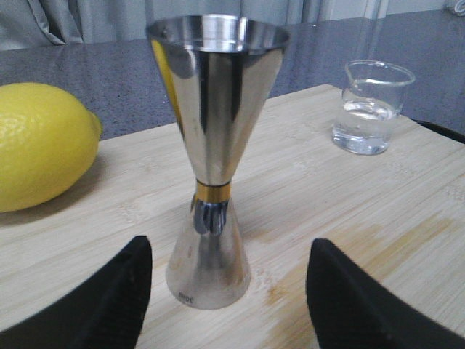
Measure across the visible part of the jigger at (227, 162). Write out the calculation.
True size ≈ 12.1 cm
Edge pixels: (216, 15), (238, 300)
Apparent size = √((238 - 216)² + (300 - 15)²) = 286 px
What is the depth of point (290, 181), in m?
0.247
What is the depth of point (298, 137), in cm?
30.1
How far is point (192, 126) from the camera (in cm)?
11.9
